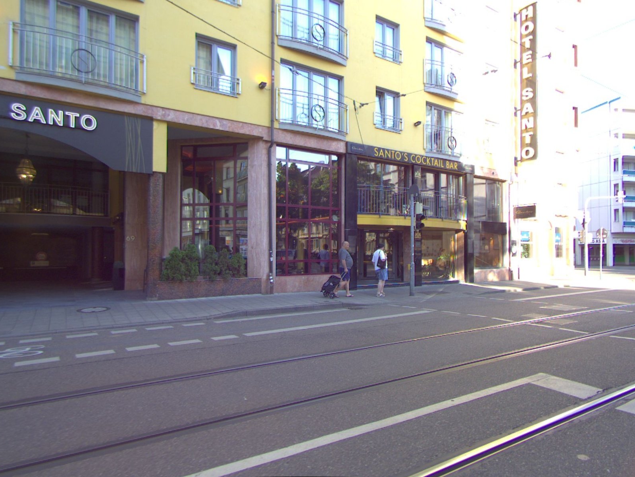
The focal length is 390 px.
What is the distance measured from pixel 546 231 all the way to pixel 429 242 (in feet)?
22.5

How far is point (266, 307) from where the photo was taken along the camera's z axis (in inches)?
396

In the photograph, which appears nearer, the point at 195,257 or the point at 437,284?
the point at 195,257

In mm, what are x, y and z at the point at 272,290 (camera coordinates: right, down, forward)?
(-1447, 1599, 12530)

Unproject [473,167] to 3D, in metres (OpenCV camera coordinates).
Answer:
(7.41, -3.24, 18.86)

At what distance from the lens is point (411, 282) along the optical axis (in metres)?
16.4

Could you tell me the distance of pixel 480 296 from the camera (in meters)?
12.9

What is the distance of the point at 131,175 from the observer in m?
13.9

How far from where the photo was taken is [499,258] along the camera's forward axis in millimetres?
20382

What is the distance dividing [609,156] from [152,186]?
5321 centimetres

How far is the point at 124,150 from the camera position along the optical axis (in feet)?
34.3

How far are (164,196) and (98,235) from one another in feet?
17.7

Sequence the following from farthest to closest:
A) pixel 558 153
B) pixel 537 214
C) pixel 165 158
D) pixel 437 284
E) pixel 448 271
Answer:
1. pixel 558 153
2. pixel 537 214
3. pixel 448 271
4. pixel 437 284
5. pixel 165 158

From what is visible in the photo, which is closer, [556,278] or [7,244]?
[556,278]

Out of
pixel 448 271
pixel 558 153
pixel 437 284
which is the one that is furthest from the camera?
pixel 558 153

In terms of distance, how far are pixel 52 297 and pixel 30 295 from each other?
78 cm

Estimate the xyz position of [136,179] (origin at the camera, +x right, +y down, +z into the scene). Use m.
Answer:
(-6.59, -2.07, 14.03)

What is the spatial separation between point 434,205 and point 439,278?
10.2ft

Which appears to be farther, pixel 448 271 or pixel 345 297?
pixel 448 271

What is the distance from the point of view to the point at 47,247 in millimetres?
26547

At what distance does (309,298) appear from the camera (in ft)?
36.0

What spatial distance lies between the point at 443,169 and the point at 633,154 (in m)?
42.4

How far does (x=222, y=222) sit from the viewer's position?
20152 millimetres
